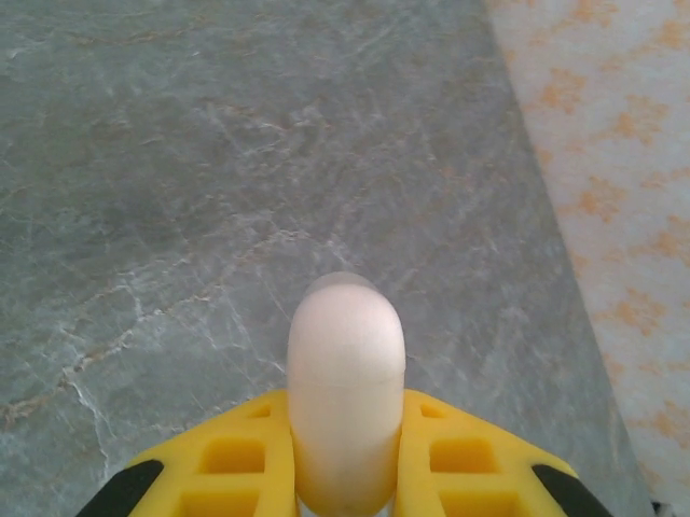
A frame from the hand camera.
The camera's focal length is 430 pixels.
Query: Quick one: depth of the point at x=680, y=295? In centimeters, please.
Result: about 47.2 cm
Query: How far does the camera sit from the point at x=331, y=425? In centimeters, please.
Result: about 6.8 cm
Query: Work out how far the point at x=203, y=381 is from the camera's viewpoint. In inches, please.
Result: about 7.3 in
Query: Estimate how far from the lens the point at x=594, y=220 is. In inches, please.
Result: about 20.3 in
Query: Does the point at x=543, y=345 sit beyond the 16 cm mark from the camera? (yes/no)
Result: yes
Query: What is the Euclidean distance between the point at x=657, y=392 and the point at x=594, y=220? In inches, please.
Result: about 8.7 in
